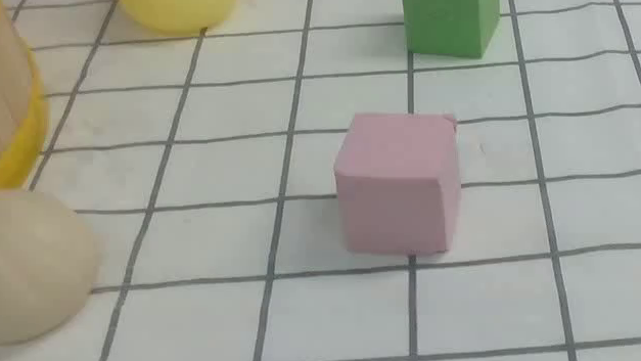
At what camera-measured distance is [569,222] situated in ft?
1.018

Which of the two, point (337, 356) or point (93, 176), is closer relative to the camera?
point (337, 356)

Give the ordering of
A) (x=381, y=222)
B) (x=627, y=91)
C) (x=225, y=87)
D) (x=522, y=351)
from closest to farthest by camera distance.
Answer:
(x=522, y=351), (x=381, y=222), (x=627, y=91), (x=225, y=87)

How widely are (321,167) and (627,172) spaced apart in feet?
0.377

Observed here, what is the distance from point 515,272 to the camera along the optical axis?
0.973ft

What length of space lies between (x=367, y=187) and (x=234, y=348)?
0.214 ft

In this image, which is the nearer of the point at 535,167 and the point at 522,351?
the point at 522,351

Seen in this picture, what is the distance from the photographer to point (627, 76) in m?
0.371

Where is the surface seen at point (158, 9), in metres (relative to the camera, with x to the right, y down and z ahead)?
(-0.071, -0.076, 0.440)

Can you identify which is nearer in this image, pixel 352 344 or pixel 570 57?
pixel 352 344

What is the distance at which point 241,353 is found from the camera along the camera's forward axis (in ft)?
0.955

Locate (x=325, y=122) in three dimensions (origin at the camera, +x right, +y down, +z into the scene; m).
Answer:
(0.002, -0.023, 0.380)

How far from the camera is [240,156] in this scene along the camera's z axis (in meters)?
0.372

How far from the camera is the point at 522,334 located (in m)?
0.276

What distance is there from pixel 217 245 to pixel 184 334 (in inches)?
1.62

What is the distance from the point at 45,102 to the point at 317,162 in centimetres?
12.8

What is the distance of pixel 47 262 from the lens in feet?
0.978

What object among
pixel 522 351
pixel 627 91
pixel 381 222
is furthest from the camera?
pixel 627 91

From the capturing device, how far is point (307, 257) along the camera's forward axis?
1.049 ft

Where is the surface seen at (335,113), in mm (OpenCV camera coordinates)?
(6, -28, 385)

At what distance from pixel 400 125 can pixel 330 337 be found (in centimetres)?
7.5

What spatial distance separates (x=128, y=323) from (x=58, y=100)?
0.147m

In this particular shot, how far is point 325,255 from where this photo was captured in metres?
0.319
